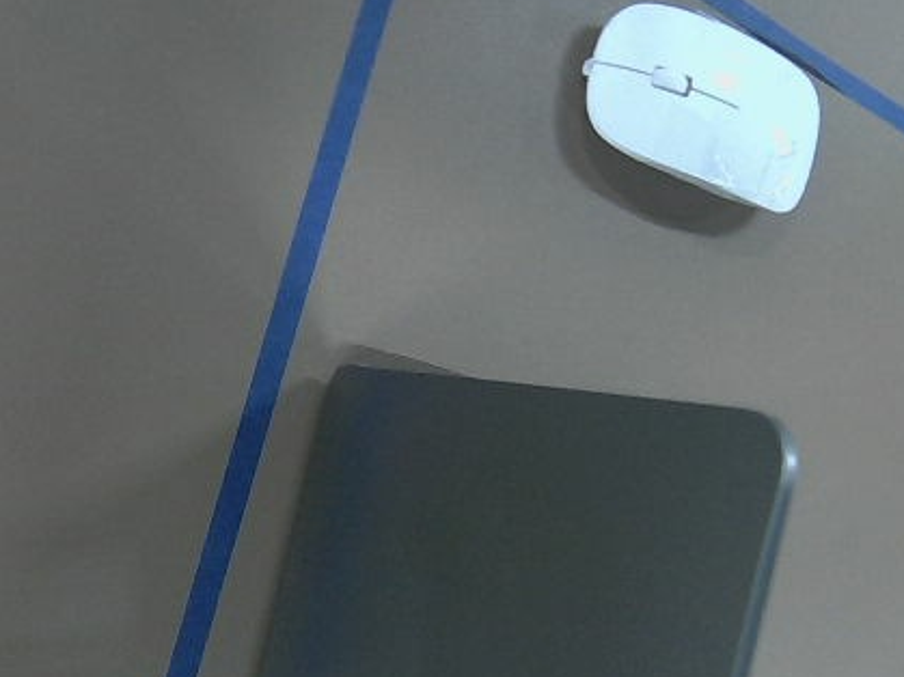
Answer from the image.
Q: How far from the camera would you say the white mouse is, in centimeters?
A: 36.8
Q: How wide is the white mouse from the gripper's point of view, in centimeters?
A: 5.9
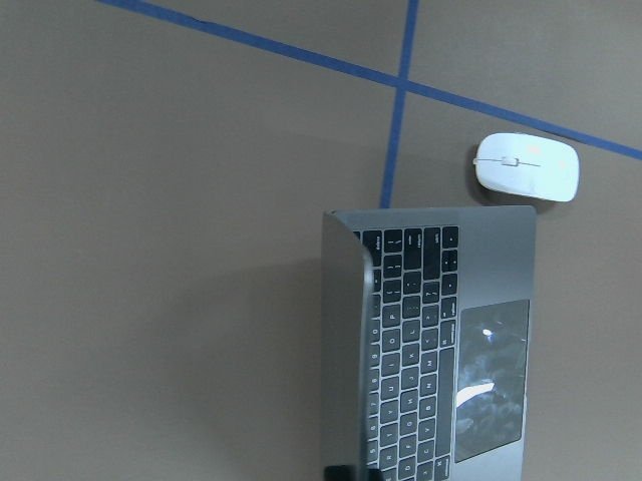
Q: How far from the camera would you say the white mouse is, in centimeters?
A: 43.7
